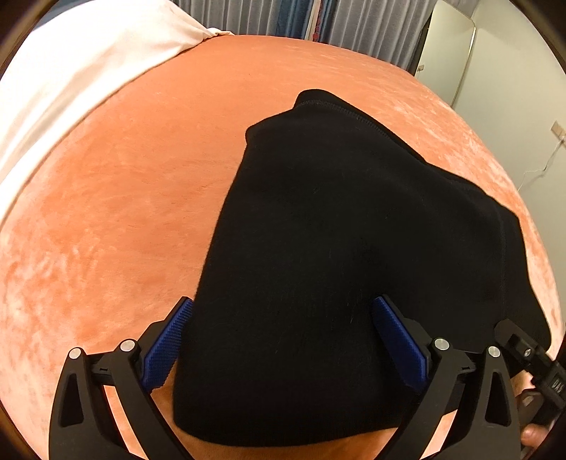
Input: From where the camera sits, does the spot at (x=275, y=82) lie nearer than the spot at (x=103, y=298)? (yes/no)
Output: no
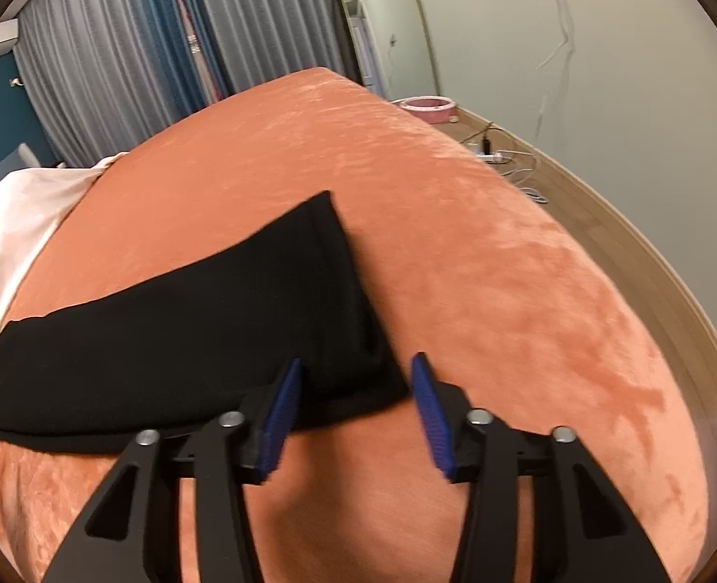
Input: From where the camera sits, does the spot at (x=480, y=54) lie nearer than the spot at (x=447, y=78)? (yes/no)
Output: yes
